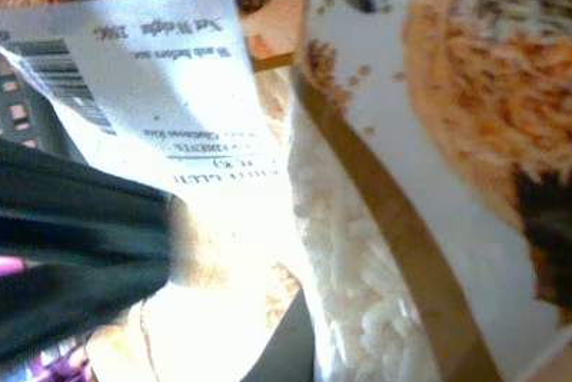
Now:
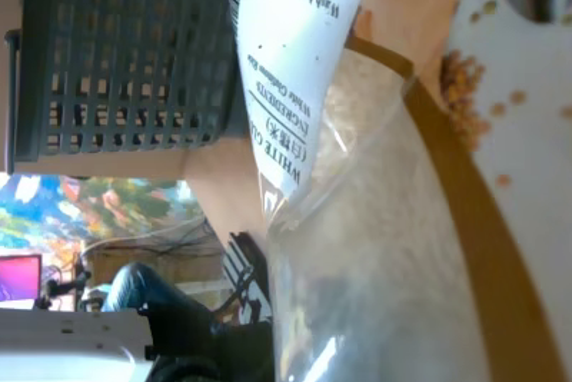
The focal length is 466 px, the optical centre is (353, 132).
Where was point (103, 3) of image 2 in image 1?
out of view
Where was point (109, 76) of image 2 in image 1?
out of view
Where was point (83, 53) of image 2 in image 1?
out of view
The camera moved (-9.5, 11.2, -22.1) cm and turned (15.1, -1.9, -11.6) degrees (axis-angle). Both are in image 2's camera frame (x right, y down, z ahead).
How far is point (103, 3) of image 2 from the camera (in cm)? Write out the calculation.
In image 1: out of view, so can't triangulate
Estimated depth ≈ 49.2 cm
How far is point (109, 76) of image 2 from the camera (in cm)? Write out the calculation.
In image 1: out of view, so can't triangulate
Estimated depth ≈ 53.3 cm
